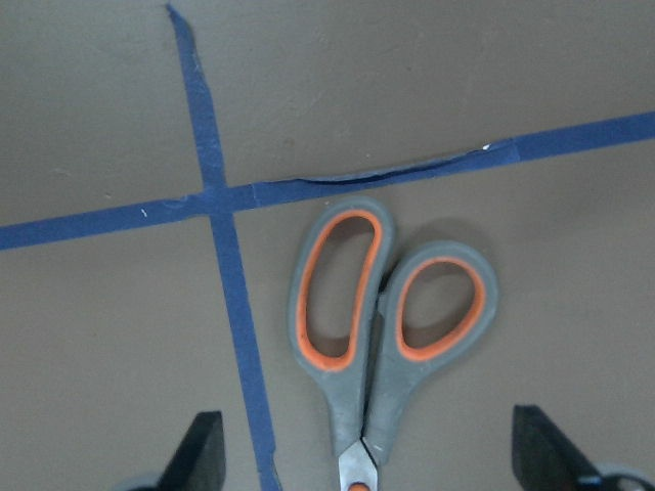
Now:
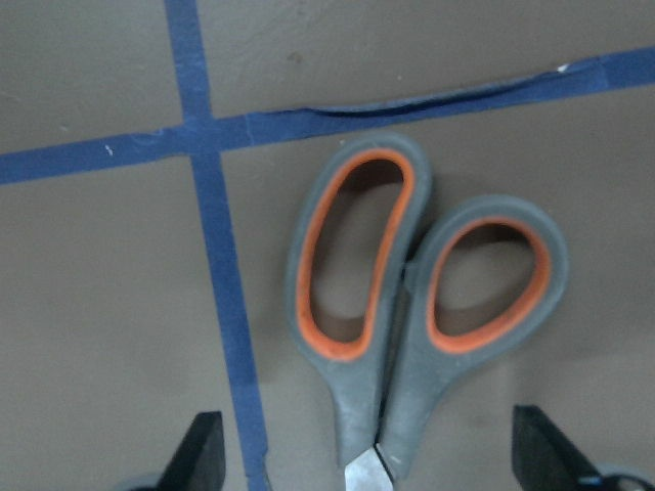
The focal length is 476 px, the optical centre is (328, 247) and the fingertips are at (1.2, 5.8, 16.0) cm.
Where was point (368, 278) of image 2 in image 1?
[351, 306]
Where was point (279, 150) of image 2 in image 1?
[279, 211]
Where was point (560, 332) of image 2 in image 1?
[497, 342]
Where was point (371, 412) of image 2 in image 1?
[357, 410]
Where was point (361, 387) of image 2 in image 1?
[349, 391]
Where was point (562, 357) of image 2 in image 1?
[500, 360]
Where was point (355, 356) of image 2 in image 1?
[343, 367]
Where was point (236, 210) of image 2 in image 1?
[247, 257]
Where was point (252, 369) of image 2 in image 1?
[261, 382]
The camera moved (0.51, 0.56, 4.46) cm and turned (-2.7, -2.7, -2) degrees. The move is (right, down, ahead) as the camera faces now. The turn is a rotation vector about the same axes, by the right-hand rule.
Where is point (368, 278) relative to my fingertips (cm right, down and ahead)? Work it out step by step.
In image 1: (351, 306)
Lens distortion: small
Without the rotation = (351, 306) rotated by (2.7, 2.7, 2) degrees = (372, 285)
Disparity in y = 285 - 278 = 7 px, too small to triangulate
Depth ≈ 15.0 cm
Right of the camera = (x - centre x) * depth / focal length = (368 - 328) * 15.0 / 476 = 1.3 cm
Down from the camera = (y - centre y) * depth / focal length = (278 - 247) * 15.0 / 476 = 1.0 cm
Offset = (right, down, depth) - fingertips = (1.3, 1.0, 15.0) - (1.2, 5.8, 16.0) = (0.1, -4.8, -1.0) cm
Would the fingertips close on that exact spot? no
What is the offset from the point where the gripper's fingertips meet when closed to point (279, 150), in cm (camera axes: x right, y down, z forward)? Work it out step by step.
In image 1: (279, 211)
Lens distortion: small
Without the rotation = (279, 211) rotated by (2.7, 2.7, 2) degrees = (303, 187)
Disparity in y = 187 - 150 = 37 px
Pixels from centre = 187 - 247 = -60 px
Depth = (focal length * move down - pixels from centre * move ahead) / disparity = (476 * 0.56 - (-60) * 4.46) / 37 = (266.56 - (-267.6)) / 37 = 534.16 / 37 = 14.4 cm
Right of the camera = (x - centre x) * depth / focal length = (279 - 328) * 14.4 / 476 = -1.5 cm
Down from the camera = (y - centre y) * depth / focal length = (150 - 247) * 14.4 / 476 = -2.9 cm
Offset = (right, down, depth) - fingertips = (-1.5, -2.9, 14.4) - (1.2, 5.8, 16.0) = (-2.7, -8.7, -1.6) cm
Would the fingertips close on that exact spot? no
